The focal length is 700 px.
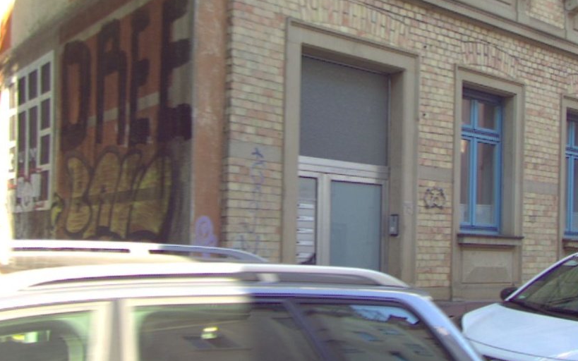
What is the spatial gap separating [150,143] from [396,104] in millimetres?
2881

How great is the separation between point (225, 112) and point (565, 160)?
5.60 metres

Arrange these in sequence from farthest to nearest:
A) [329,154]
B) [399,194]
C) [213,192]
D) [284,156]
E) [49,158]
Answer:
[49,158]
[399,194]
[329,154]
[284,156]
[213,192]

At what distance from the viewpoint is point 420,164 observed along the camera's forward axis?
8.12m

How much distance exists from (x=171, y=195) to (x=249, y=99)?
45.5 inches

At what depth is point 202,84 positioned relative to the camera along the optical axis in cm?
650

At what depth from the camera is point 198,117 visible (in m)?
6.46

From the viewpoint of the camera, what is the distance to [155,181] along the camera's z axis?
276 inches

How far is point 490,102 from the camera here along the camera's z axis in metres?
9.79

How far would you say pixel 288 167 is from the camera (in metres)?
6.90

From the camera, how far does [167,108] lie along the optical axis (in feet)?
22.6

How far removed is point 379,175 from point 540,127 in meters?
2.92

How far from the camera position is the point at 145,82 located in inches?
288

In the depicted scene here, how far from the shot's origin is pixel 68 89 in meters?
9.00

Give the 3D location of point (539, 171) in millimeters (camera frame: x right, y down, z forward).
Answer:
(3352, -98, 9711)

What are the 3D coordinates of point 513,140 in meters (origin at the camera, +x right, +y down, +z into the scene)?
(2.92, -0.49, 9.45)

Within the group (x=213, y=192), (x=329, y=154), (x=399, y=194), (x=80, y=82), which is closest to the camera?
(x=213, y=192)

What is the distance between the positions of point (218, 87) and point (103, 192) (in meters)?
2.29

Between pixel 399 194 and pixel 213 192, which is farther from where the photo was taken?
pixel 399 194

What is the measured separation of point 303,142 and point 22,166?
17.5 feet

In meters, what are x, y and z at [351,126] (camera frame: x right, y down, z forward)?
(0.74, -0.62, 8.64)

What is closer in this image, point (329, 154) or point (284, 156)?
point (284, 156)

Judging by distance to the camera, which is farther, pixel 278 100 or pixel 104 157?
pixel 104 157
